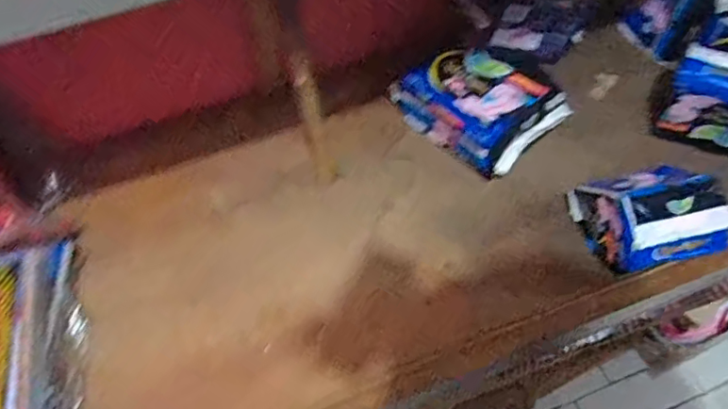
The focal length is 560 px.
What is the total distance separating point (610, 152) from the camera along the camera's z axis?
0.830 meters

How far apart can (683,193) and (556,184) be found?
28.5cm

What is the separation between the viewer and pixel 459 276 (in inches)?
27.95

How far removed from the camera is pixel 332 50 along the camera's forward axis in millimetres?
906

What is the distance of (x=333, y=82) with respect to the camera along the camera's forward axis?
937 mm

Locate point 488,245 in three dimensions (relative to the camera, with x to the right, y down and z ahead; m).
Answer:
(0.159, 0.053, 0.715)

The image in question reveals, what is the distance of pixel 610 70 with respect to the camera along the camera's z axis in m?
0.844

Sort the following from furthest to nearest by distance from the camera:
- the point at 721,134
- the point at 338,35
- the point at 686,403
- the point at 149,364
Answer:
the point at 686,403 > the point at 338,35 > the point at 721,134 > the point at 149,364

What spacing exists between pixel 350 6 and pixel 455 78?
21.3 centimetres

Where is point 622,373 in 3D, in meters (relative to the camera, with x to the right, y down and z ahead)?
(0.585, 0.383, 1.263)

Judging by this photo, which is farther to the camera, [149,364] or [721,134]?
[721,134]

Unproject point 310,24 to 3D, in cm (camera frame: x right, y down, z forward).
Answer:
(-8.5, -28.7, 88.7)

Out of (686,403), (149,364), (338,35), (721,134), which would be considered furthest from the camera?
(686,403)

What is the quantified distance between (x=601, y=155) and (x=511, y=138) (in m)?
0.197

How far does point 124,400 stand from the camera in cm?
62.9

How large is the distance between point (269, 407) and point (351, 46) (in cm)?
56.5

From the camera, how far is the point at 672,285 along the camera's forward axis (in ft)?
2.212

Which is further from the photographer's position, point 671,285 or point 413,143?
point 413,143

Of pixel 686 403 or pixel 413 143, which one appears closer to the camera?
pixel 413 143

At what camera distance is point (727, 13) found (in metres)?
0.748

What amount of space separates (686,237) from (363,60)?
539mm

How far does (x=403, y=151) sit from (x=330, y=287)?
0.211 meters

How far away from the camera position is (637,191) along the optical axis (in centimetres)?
60.9
